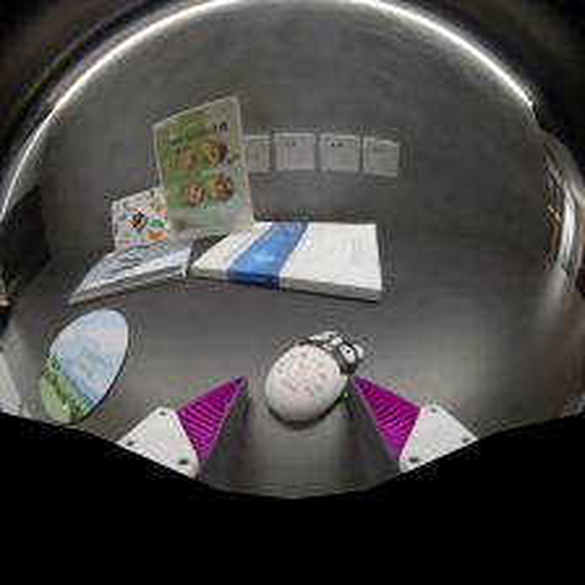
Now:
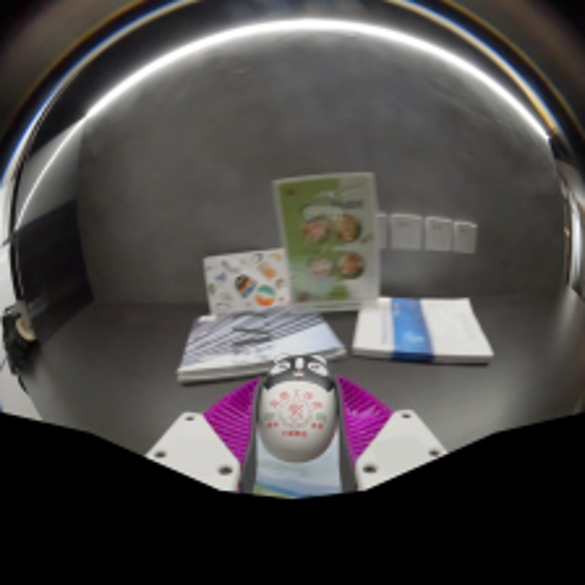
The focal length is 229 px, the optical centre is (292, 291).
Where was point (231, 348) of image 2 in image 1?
[107, 275]
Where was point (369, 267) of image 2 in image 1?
[238, 188]
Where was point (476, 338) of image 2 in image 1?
[363, 266]
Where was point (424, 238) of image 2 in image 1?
[319, 157]
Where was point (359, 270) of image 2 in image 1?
[227, 192]
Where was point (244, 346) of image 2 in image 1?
[117, 272]
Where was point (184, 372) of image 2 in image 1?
[71, 296]
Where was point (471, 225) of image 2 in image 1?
[389, 145]
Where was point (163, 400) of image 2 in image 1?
[58, 320]
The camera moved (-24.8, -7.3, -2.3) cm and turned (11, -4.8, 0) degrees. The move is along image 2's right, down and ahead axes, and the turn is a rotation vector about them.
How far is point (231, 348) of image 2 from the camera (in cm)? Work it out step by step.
Match in image 1: (107, 275)
Lens distortion: too large to triangulate
Depth by eye ≈ 42.4 cm
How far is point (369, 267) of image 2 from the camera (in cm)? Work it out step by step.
Match in image 1: (238, 188)
Lens distortion: too large to triangulate
Depth by eye ≈ 49.7 cm
